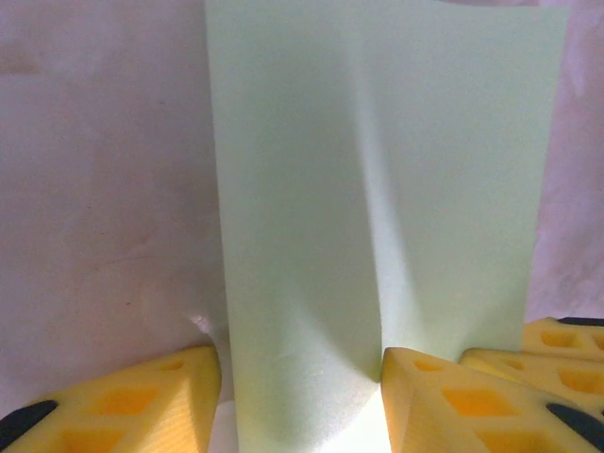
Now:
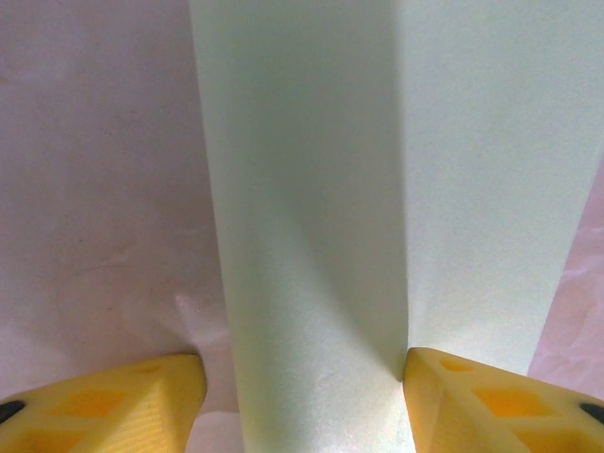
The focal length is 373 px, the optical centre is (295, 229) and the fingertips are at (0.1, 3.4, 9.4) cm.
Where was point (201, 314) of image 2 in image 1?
[215, 302]
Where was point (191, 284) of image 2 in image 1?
[207, 271]
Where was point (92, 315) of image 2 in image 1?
[111, 311]
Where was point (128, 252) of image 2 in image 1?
[149, 243]
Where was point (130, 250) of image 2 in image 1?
[151, 241]
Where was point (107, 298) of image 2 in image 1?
[126, 292]
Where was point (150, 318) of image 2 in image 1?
[167, 311]
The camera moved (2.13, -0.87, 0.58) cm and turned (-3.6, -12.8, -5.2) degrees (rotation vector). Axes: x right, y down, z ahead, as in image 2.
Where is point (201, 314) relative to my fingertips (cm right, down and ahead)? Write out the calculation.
In image 1: (215, 302)
Lens distortion: small
With the camera's turn undone = (215, 302) rotated by (3.6, 12.8, 5.2) degrees = (295, 273)
Disparity in x = 295 − 201 = 94 px
Pixels from centre = 295 − 295 = 0 px
Depth = (focal length × move right − pixels from centre × move ahead) / disparity = (373 × 2.13 − 0 × 0.58) / 94 = (794.49 − 0) / 94 = 794.49 / 94 = 8.5 cm
Right of the camera = (x − centre x) × depth / focal length = (201 − 295) × 8.5 / 373 = -2.1 cm
Down from the camera = (y − centre y) × depth / focal length = (314 − 229) × 8.5 / 373 = 1.9 cm
Offset = (right, down, depth) − fingertips = (-2.1, 1.9, 8.5) − (0.1, 3.4, 9.4) = (-2.2, -1.5, -0.9) cm
Between the fingers? maybe
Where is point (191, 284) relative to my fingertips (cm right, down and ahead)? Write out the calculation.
In image 1: (207, 271)
Lens distortion: small
With the camera's turn undone = (207, 271) rotated by (3.6, 12.8, 5.2) degrees = (290, 242)
Disparity in x = 290 − 191 = 99 px
Pixels from centre = 290 − 295 = -5 px
Depth = (focal length × move right − pixels from centre × move ahead) / disparity = (373 × 2.13 − (-5) × 0.58) / 99 = (794.49 − (-2.9)) / 99 = 797.39 / 99 = 8.1 cm
Right of the camera = (x − centre x) × depth / focal length = (191 − 295) × 8.1 / 373 = -2.3 cm
Down from the camera = (y − centre y) × depth / focal length = (284 − 229) × 8.1 / 373 = 1.2 cm
Offset = (right, down, depth) − fingertips = (-2.3, 1.2, 8.1) − (0.1, 3.4, 9.4) = (-2.4, -2.2, -1.3) cm
Between the fingers? no
